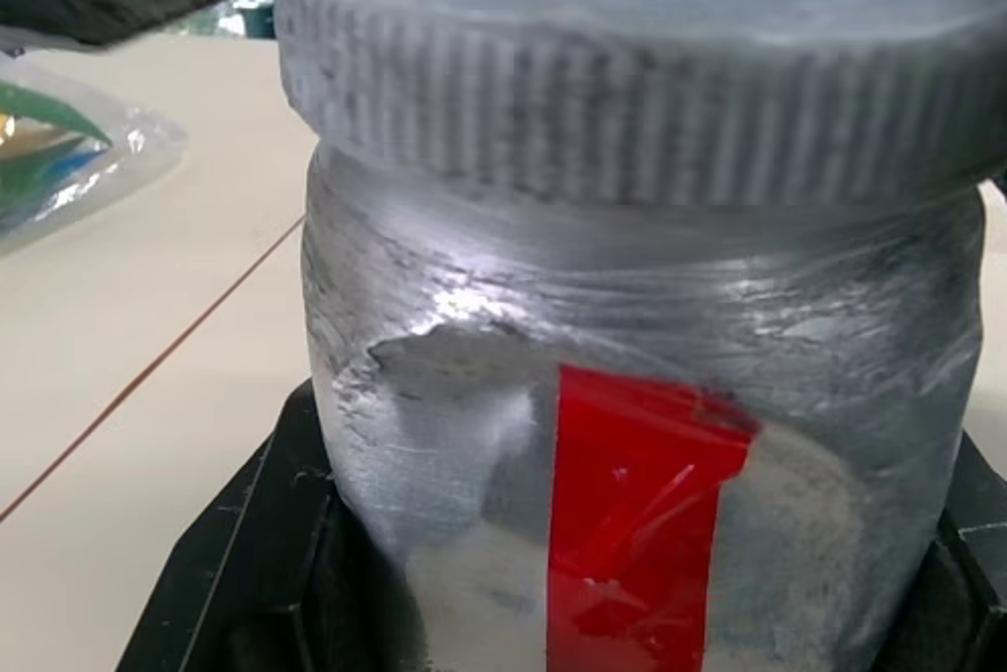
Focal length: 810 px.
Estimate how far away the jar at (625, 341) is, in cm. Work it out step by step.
True span ≈ 4.9 cm
Edge pixels: (311, 341), (979, 341)
Apparent span = 979 - 311 = 668 px
Distance from the camera = focal length × true span / apparent span = 810 × 4.9 / 668 = 5.9 cm
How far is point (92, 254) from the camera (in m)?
0.345
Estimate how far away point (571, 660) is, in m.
0.060
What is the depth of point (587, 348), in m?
0.052
